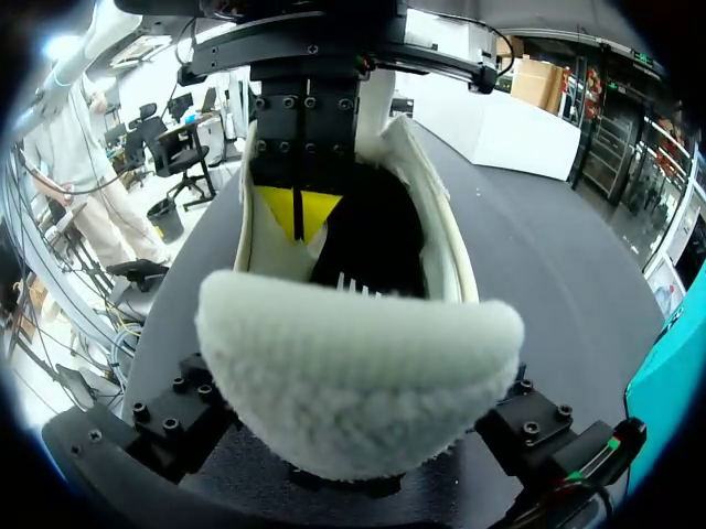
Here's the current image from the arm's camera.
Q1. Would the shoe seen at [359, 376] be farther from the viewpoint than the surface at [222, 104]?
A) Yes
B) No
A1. B) No

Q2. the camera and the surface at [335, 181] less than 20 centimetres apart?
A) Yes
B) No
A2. A) Yes

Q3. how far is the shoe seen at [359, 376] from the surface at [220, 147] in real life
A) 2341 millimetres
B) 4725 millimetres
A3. A) 2341 millimetres

